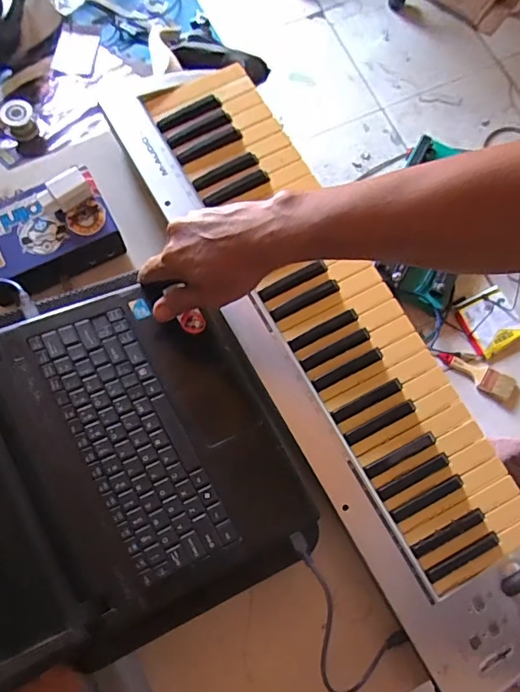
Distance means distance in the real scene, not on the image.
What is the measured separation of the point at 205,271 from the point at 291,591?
1.137ft

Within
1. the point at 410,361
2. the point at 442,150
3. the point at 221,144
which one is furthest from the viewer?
the point at 442,150

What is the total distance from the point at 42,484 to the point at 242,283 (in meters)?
0.249

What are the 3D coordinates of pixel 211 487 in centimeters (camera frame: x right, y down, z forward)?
(-4.6, 13.6, 39.8)

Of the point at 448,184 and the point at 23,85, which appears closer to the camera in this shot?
the point at 448,184

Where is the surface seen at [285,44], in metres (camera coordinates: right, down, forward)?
(0.066, -0.829, 1.621)

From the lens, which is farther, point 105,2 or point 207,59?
point 105,2

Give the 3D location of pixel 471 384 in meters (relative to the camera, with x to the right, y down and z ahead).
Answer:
(0.546, 0.126, 1.207)

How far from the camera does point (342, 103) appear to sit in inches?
65.57

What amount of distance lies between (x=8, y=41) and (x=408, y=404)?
3.120ft

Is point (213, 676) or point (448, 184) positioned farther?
point (213, 676)

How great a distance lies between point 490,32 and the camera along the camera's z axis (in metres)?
1.710

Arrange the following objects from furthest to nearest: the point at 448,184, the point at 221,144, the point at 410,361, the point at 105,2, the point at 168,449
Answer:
the point at 105,2, the point at 221,144, the point at 410,361, the point at 168,449, the point at 448,184

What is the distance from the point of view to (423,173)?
0.371 meters

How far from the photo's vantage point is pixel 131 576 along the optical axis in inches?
13.49

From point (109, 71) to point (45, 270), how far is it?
51.5cm

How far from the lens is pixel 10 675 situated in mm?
224

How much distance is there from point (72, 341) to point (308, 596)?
0.367 meters

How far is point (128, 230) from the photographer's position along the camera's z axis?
65.9 cm

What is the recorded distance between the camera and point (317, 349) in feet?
1.701

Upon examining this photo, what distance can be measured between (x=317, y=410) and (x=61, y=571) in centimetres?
29.1

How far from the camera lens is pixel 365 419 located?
0.489 meters

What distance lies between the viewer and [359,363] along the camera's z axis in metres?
0.515
